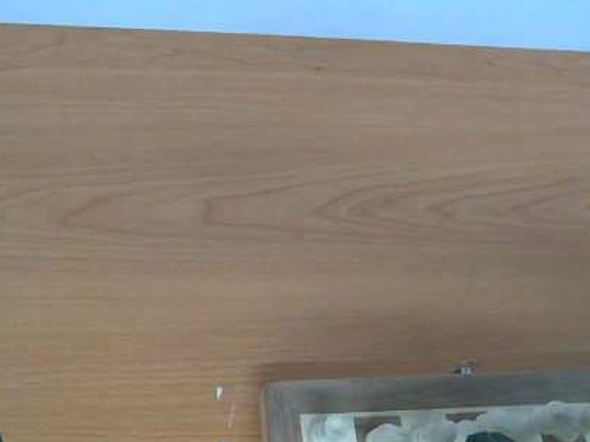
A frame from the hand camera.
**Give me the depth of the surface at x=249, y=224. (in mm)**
434

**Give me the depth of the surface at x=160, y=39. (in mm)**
518

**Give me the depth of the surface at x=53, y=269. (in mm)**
380

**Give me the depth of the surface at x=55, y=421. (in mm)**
328

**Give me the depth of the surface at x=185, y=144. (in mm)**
462

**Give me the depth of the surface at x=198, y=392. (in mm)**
358

